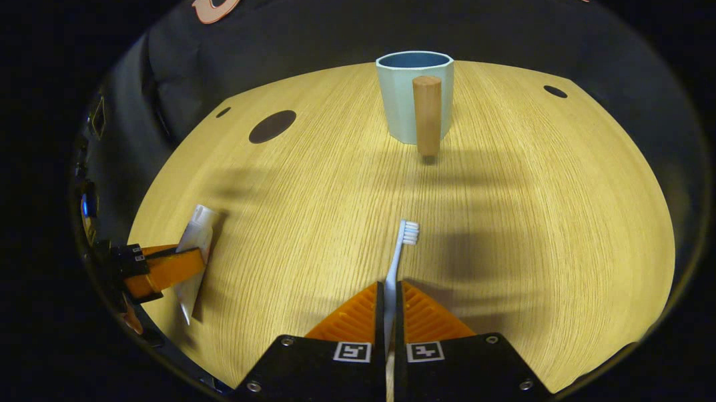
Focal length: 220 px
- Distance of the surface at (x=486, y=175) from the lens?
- about 17.0 cm
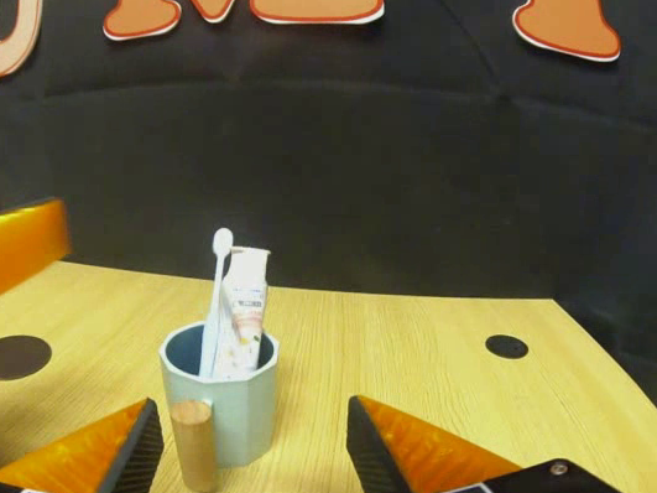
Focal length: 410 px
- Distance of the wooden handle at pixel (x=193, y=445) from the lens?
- about 16.0 cm
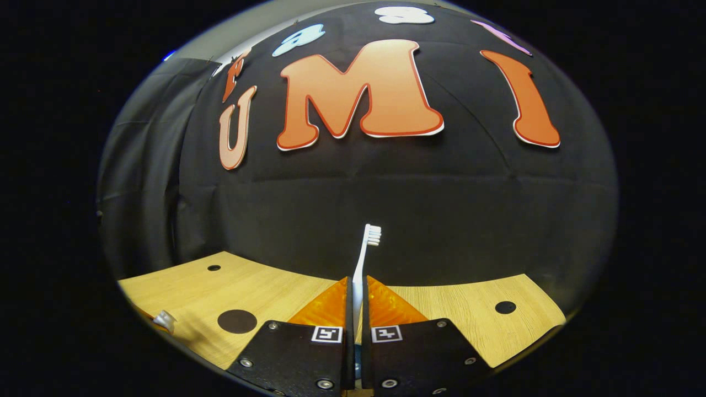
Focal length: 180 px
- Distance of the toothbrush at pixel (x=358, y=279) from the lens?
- about 13.3 cm
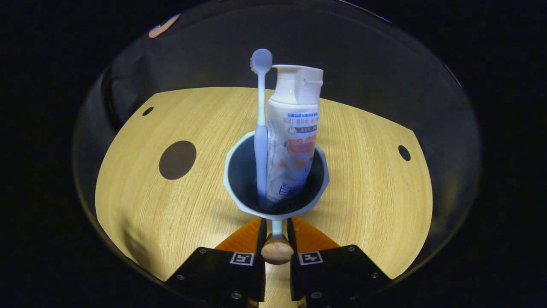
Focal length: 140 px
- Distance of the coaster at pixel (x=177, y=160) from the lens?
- about 21.6 cm
